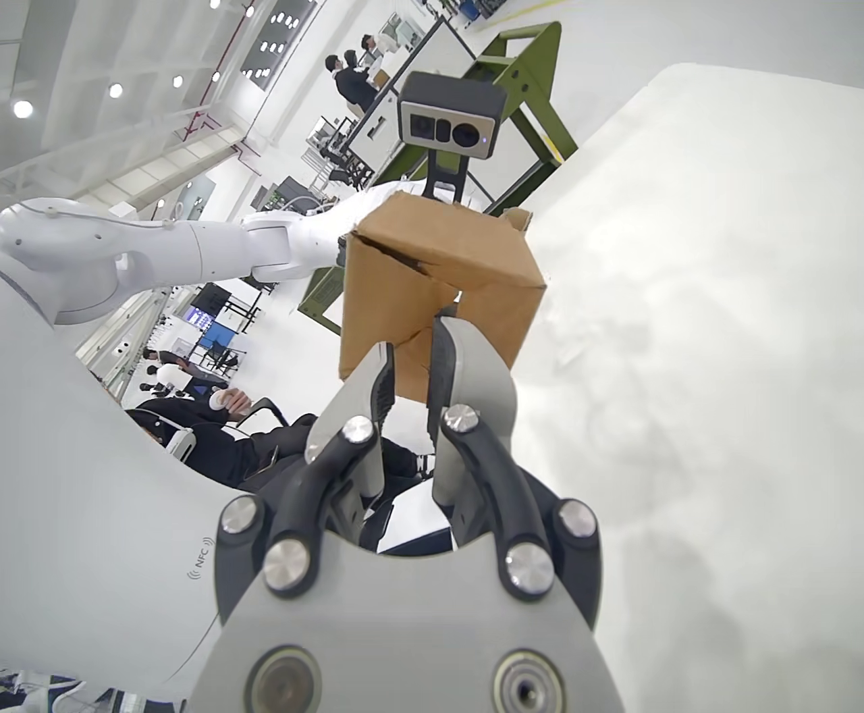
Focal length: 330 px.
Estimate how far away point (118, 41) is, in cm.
344.1
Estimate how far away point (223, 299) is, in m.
4.307
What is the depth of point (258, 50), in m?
5.024
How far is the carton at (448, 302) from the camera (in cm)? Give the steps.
Physical span ≈ 8.1 cm
Opposite edges: (344, 287), (534, 315)
Span in the image = √((534 − 344)² + (315 − 287)²) = 192 px
Depth = focal length × physical span ÷ span in the image = 330 × 8.1 ÷ 192 = 13.9 cm
